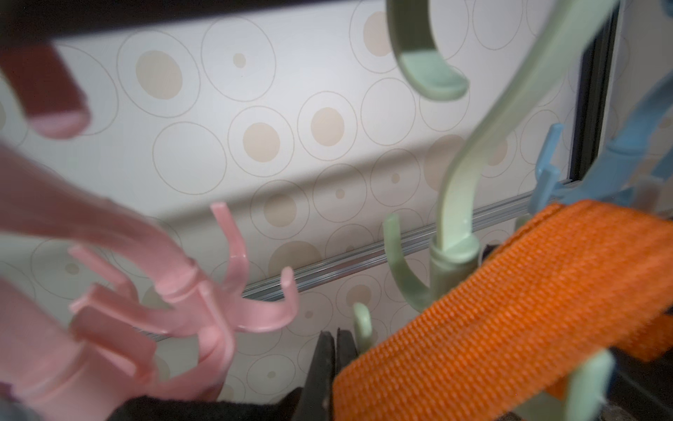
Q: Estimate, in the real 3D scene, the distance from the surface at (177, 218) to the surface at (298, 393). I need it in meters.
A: 0.401 m.
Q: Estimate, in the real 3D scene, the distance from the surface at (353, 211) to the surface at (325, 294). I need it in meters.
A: 0.175 m.
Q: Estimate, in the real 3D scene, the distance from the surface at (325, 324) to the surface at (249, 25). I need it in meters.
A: 0.522 m.
